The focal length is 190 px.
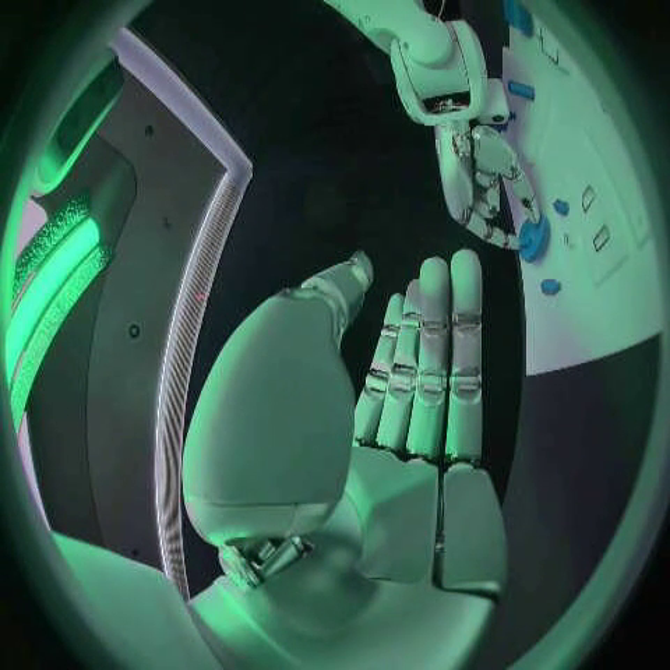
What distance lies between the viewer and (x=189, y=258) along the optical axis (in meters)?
0.976

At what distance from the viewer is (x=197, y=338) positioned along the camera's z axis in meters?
1.028

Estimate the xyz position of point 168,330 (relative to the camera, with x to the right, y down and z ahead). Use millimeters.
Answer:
(-1030, -20, 879)

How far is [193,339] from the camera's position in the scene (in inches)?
39.56

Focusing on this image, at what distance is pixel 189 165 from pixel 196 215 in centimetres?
29.2

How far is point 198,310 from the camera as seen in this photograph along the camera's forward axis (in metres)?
1.036

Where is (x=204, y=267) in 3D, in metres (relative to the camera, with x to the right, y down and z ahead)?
(-0.892, -0.358, 1.055)

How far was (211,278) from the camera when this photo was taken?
3.606ft

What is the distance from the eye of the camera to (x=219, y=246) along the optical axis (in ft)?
3.700

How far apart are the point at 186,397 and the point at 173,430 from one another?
0.194 meters

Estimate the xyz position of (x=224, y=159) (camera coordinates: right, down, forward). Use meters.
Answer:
(-0.851, -1.039, 1.037)

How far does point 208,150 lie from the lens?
36.45 inches

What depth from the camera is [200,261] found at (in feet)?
3.371

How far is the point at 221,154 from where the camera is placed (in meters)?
1.002
